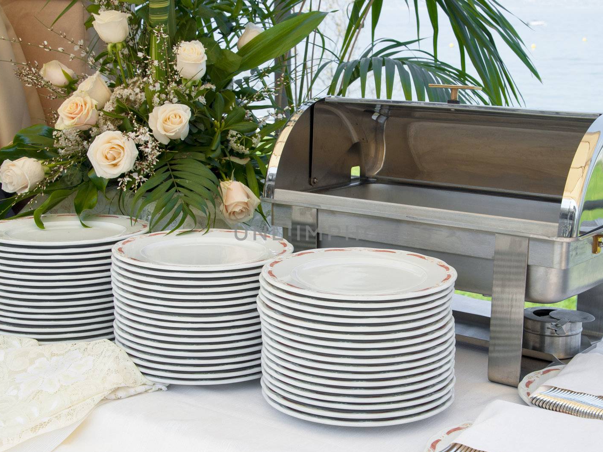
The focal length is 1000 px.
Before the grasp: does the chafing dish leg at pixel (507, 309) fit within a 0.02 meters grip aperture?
No.
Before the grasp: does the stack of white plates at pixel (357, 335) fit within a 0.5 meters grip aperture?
Yes.
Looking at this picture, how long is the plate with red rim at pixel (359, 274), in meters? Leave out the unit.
0.268
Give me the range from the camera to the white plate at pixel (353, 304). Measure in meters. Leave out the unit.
1.233
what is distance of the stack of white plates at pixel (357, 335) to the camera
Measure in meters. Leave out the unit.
1.239
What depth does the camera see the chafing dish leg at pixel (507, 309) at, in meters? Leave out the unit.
1.382
